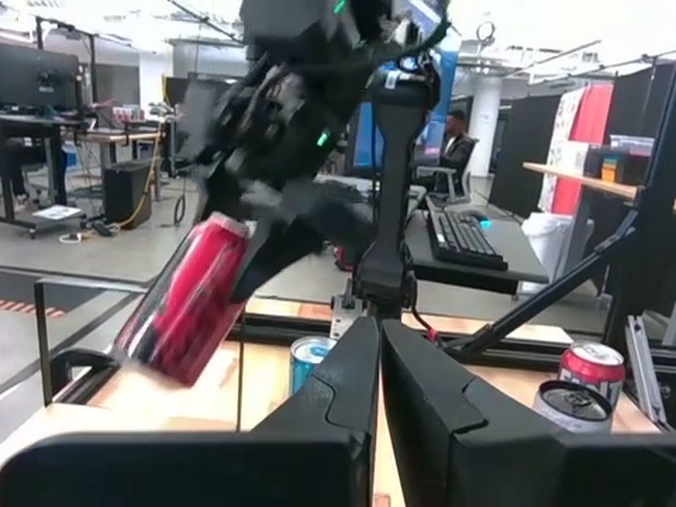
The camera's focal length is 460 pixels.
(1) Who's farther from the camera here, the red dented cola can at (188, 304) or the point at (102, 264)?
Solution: the point at (102, 264)
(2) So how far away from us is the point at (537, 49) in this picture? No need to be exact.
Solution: 4.6 meters
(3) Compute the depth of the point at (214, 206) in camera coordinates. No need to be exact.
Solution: 0.4 meters
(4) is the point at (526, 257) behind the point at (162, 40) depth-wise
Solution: no
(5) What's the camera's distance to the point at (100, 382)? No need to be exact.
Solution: 0.6 meters
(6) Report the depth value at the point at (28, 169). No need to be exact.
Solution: 4.4 meters
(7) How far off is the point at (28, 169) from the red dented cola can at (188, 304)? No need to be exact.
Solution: 5.1 meters
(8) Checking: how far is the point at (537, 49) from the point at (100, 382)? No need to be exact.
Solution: 5.2 meters
